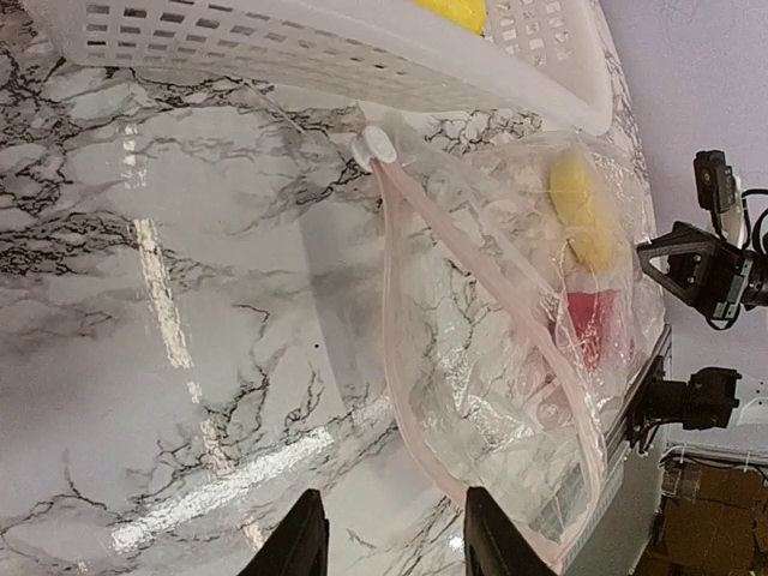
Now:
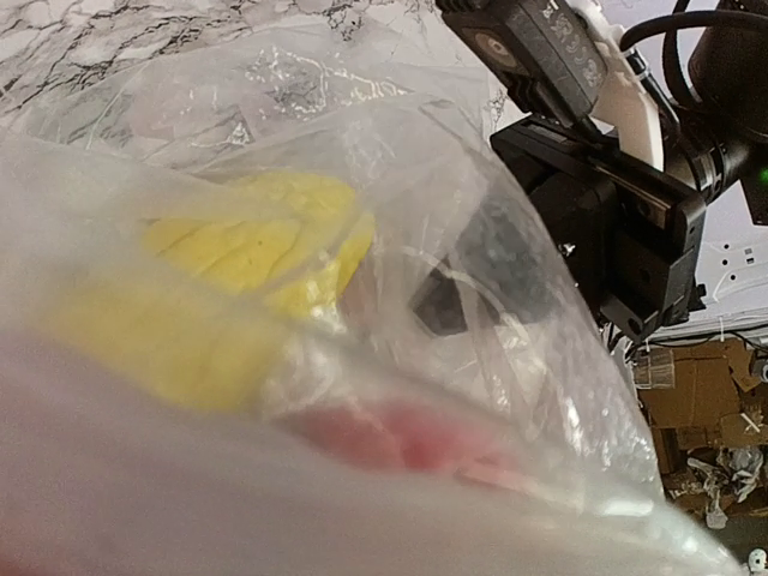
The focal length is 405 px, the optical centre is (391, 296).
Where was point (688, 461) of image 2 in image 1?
out of view
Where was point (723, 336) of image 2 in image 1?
[746, 467]
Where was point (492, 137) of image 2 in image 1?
moved
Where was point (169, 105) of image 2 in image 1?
[493, 204]
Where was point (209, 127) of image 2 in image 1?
[504, 222]
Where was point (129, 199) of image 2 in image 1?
[478, 247]
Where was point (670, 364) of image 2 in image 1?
[696, 482]
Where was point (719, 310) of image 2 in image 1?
[749, 444]
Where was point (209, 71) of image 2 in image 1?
[508, 191]
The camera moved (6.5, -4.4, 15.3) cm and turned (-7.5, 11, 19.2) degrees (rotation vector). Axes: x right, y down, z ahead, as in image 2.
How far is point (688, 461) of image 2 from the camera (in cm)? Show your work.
Same point in image 1: out of view, so can't triangulate
Depth: about 225.5 cm
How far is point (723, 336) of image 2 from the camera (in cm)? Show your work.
Same point in image 1: (746, 467)
Lens distortion: too large to triangulate
Depth: about 57.3 cm
